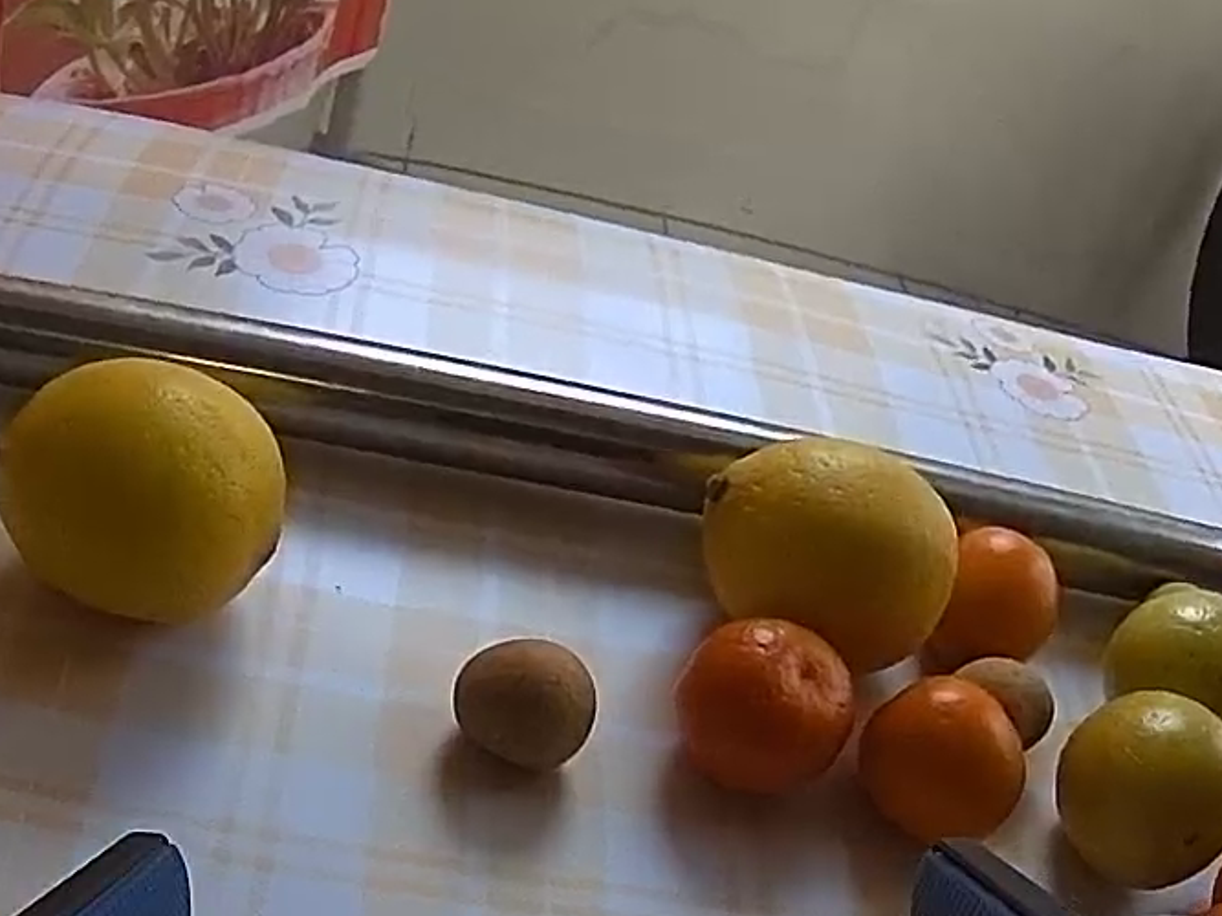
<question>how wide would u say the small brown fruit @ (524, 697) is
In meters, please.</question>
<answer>About 0.029m.</answer>
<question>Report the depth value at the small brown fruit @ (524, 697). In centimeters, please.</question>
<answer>About 27.6cm.</answer>
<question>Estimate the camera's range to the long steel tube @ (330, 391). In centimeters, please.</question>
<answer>About 33.2cm.</answer>
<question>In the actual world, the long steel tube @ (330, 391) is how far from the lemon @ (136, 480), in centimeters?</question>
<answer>About 8.2cm.</answer>
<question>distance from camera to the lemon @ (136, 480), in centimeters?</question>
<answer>About 25.8cm.</answer>
